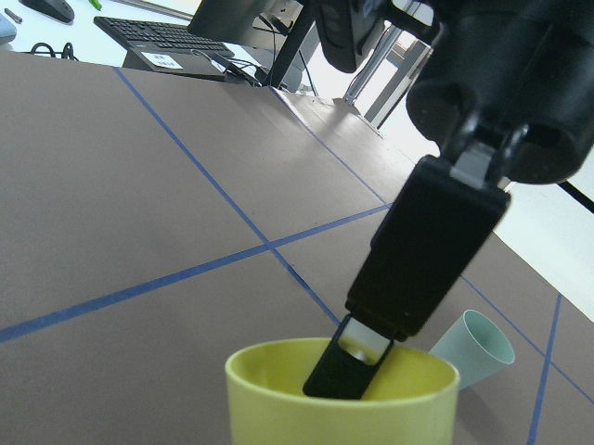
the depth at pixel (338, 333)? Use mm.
It's roughly 161 mm from the lens.
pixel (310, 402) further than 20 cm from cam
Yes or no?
No
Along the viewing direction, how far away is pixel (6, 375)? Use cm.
Its depth is about 29.0 cm.
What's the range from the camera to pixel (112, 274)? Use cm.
It's roughly 39.8 cm from the lens.
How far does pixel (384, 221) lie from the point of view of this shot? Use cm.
It's 14.4 cm away.
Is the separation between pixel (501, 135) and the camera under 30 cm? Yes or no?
Yes
